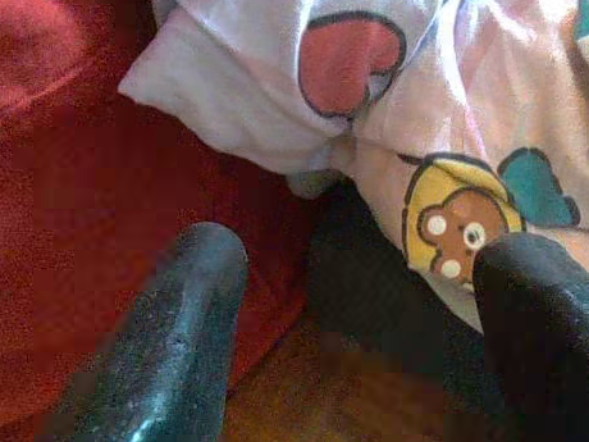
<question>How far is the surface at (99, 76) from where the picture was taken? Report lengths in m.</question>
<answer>Approximately 0.247 m</answer>
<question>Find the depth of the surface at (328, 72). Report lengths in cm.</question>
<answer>Approximately 25.9 cm</answer>
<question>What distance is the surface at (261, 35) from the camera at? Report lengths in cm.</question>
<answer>Approximately 23.5 cm</answer>
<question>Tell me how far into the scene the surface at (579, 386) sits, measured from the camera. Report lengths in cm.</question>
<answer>Approximately 6.4 cm</answer>
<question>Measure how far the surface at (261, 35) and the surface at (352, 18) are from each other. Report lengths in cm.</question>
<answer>Approximately 4.4 cm</answer>
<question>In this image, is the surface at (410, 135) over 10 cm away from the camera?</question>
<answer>Yes</answer>
